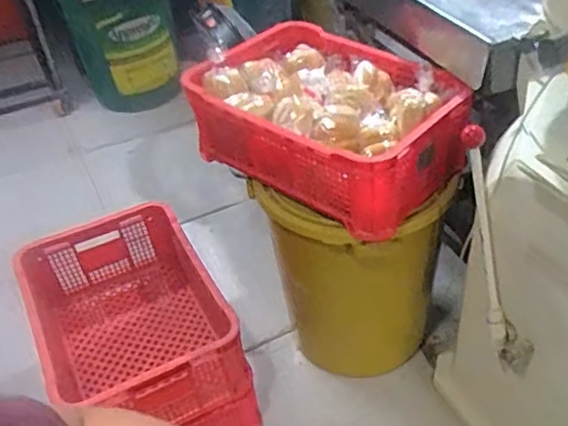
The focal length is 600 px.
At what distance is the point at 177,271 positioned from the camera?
4.768 ft

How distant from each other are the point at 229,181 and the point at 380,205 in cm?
101.8

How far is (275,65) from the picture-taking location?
1302 mm

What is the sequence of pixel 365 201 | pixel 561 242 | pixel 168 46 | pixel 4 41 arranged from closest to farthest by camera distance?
pixel 561 242 → pixel 365 201 → pixel 168 46 → pixel 4 41

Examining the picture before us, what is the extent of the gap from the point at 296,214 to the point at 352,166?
20.6cm

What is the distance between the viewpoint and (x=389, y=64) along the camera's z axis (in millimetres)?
1231

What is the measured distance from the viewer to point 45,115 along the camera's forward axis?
2.305 meters

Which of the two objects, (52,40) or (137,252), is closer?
(137,252)

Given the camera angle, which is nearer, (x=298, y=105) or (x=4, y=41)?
(x=298, y=105)

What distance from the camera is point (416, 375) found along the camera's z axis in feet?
4.833

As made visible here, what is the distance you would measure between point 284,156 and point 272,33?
0.348 m

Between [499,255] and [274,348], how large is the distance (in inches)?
28.16

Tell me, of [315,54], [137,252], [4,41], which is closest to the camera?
[315,54]

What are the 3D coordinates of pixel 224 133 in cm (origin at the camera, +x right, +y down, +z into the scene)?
(-11.1, -15.2, 119.4)

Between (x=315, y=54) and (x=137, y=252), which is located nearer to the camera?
(x=315, y=54)

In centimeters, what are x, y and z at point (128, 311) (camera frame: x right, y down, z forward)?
(-36.9, 24.0, 148.9)

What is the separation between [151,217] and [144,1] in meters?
0.978

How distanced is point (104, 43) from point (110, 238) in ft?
3.186

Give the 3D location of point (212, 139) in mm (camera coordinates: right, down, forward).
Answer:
(-138, -145, 1231)

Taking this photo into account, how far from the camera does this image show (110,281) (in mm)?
1522

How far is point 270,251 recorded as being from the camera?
1655 mm

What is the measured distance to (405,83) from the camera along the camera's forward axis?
1.192m

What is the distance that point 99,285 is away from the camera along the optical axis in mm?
1533
